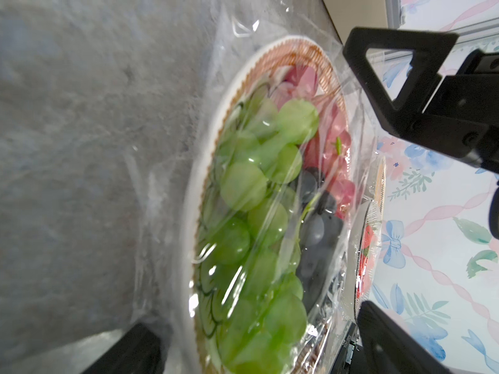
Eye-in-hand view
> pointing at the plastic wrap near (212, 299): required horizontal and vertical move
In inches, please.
left by 0.8 inches / up by 0.8 inches
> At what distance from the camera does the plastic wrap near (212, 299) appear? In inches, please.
3.1 inches
